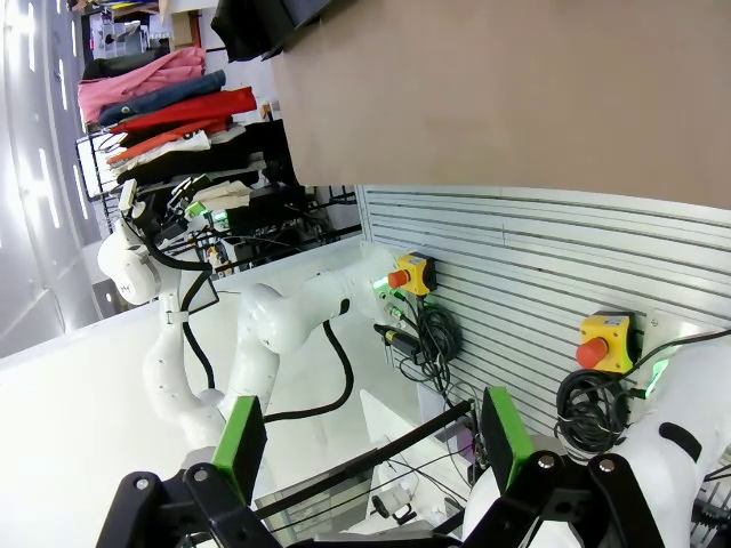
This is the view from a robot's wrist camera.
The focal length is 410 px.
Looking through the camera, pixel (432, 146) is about 60.8 centimeters away.
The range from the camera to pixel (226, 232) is 305.6 centimeters.
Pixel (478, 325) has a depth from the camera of 87.6 centimeters.
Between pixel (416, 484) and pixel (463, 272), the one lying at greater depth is pixel (416, 484).
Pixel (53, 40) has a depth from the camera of 388.6 centimeters.
